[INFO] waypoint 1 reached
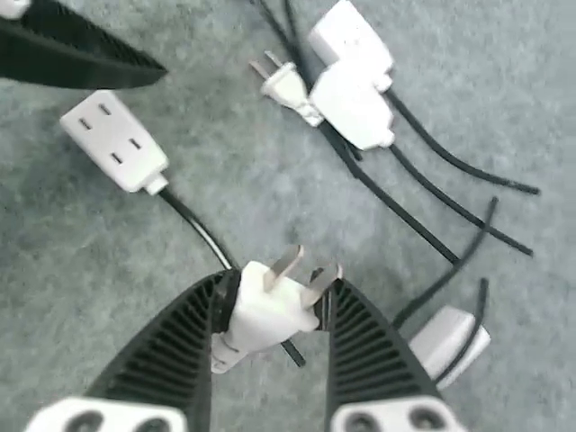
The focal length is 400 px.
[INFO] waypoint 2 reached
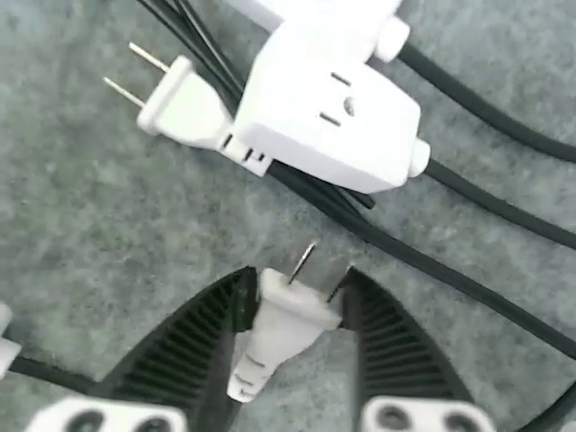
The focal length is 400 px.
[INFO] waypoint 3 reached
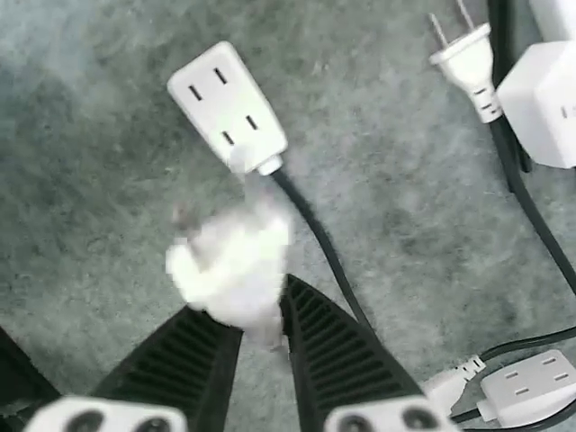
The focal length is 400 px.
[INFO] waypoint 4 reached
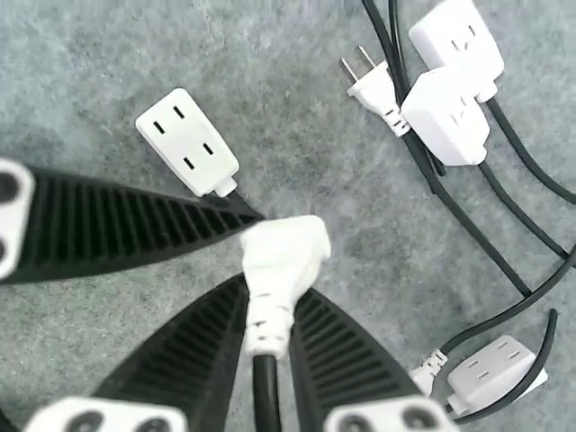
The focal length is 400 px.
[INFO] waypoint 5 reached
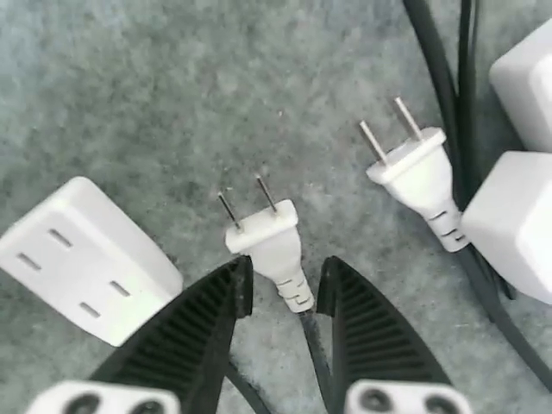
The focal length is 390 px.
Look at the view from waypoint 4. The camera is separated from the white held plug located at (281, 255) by 4.4 inches.
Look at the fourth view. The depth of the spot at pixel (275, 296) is 4.3 inches.
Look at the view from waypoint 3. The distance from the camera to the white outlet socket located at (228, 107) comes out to 6.3 inches.
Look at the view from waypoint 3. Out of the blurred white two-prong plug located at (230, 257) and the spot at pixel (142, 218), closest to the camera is the blurred white two-prong plug located at (230, 257).
